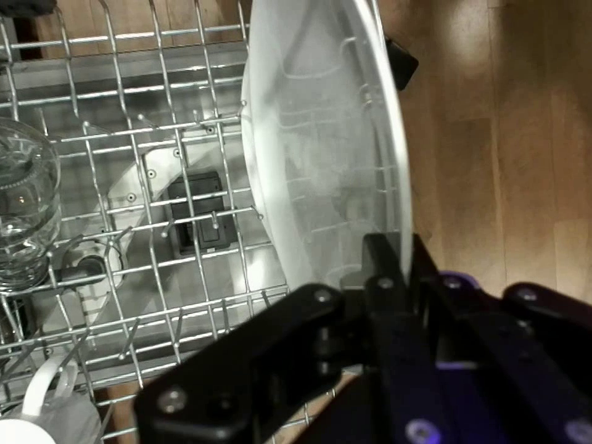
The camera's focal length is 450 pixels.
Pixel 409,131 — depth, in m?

Relative to the camera, pixel 409,131 sits at a depth of 1.091 m.

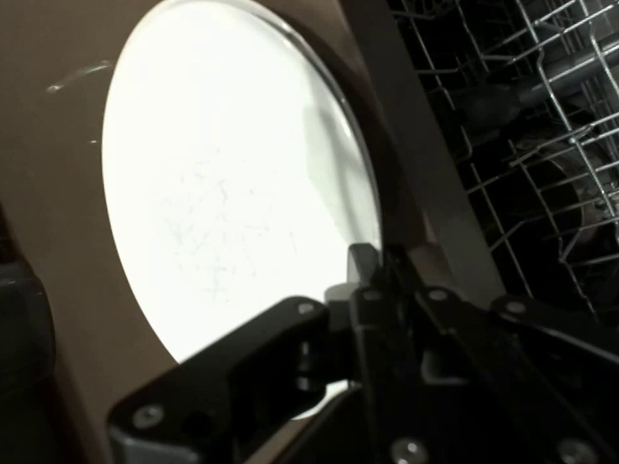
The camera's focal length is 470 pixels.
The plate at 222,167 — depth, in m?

Relative to the camera, the plate at 222,167 sits at a depth of 0.230 m.

